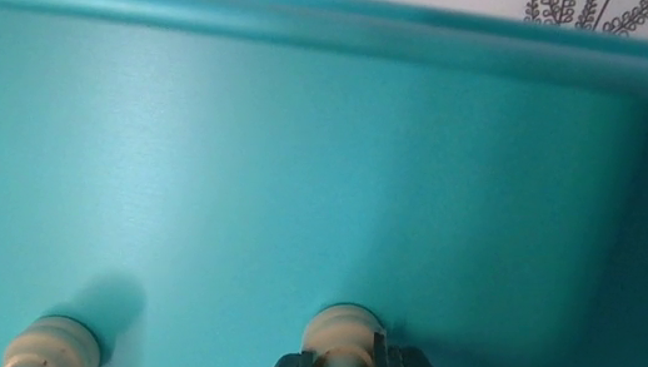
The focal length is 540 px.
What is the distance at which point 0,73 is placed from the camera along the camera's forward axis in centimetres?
9.4

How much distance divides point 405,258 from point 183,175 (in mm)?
42

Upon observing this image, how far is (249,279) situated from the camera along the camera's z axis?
3.93 inches

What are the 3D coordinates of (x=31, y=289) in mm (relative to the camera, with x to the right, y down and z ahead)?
(-56, 21, 105)

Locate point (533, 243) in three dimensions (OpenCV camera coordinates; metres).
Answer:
(0.037, 0.011, 0.093)

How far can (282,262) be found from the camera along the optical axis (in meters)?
0.098

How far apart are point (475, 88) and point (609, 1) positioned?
25 millimetres

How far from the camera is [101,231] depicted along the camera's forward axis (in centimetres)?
10.0

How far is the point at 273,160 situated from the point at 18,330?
0.063 m

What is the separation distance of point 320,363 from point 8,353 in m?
0.058

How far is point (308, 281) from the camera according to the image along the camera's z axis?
99 mm

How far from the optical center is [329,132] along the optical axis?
0.091 metres

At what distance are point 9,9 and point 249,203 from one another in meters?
0.051

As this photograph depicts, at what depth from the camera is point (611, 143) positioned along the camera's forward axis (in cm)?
8.7

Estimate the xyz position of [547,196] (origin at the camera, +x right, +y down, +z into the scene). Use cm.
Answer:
(3.8, 0.2, 9.0)

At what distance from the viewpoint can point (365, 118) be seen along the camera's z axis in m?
0.090

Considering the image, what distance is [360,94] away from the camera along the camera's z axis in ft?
0.293
